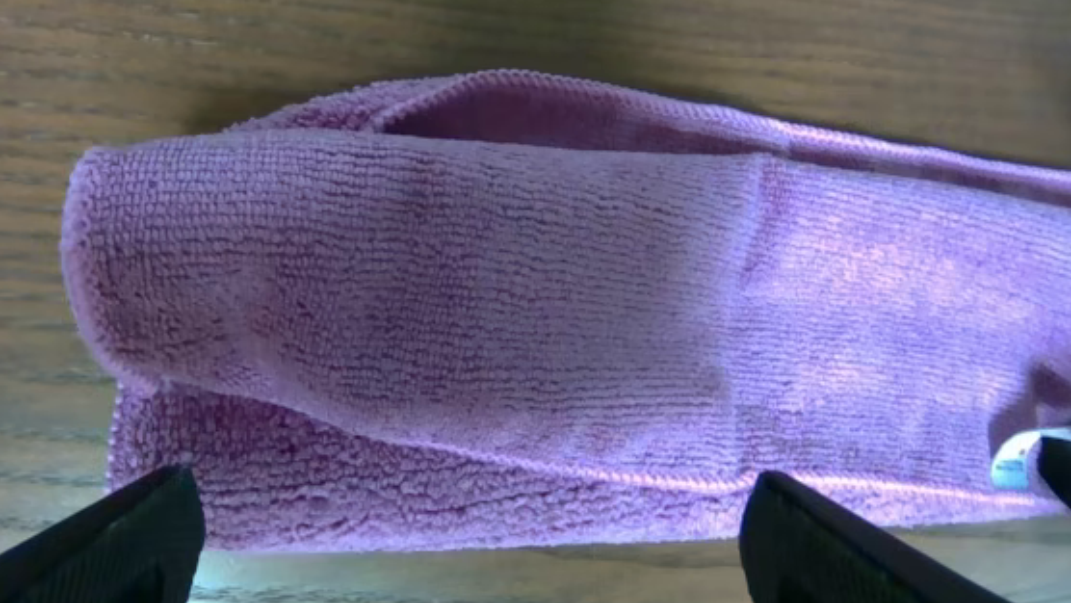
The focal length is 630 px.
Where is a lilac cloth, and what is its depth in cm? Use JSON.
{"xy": [490, 303], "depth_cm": 13.1}
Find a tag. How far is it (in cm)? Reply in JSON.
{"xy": [1008, 471], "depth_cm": 18.4}
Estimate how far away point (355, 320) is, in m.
0.122
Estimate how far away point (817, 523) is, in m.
0.076
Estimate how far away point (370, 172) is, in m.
0.124
